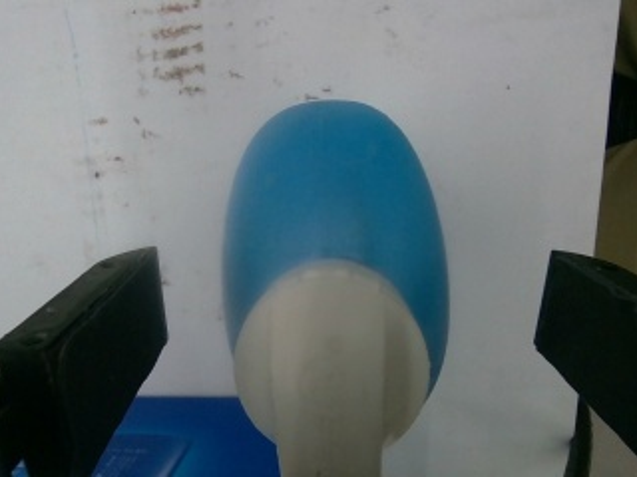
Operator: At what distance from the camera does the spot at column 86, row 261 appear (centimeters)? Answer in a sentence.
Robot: The spot at column 86, row 261 appears at a camera distance of 26.8 cm.
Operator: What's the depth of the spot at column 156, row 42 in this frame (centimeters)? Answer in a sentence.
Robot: The range from the camera to the spot at column 156, row 42 is 24.1 cm.
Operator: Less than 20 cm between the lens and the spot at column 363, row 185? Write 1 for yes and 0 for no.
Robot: 1
